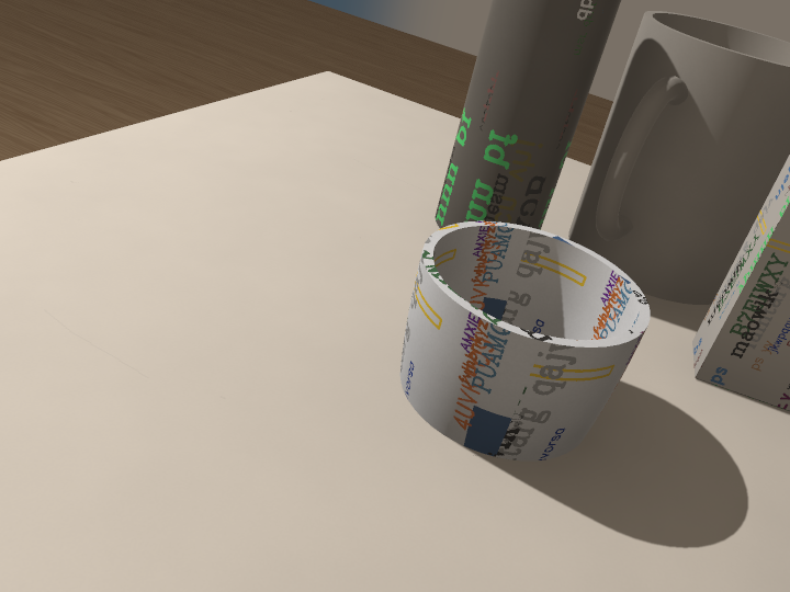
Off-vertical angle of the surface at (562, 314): 4 degrees
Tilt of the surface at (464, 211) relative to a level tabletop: 90 degrees
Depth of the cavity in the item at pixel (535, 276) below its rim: 1.7in
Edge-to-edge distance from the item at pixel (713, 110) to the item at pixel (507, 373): 2.4in
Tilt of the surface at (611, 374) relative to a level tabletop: 88 degrees
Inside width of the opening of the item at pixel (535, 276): 2.7in
